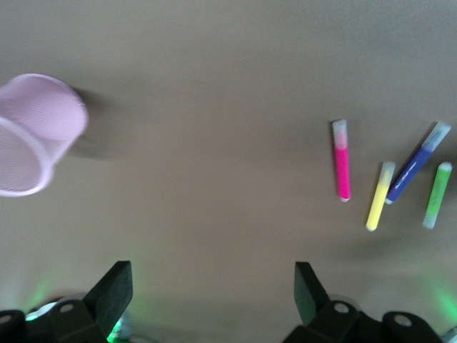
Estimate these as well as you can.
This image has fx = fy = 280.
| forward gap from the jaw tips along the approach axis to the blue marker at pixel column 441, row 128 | 19 cm |
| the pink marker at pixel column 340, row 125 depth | 33 cm |
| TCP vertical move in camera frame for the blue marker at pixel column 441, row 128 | up |
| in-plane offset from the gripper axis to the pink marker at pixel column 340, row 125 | right by 14 cm, up by 11 cm |
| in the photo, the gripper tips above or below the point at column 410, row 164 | below |
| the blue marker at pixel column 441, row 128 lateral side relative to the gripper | right |
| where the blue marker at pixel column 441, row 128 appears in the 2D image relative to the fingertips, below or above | above |
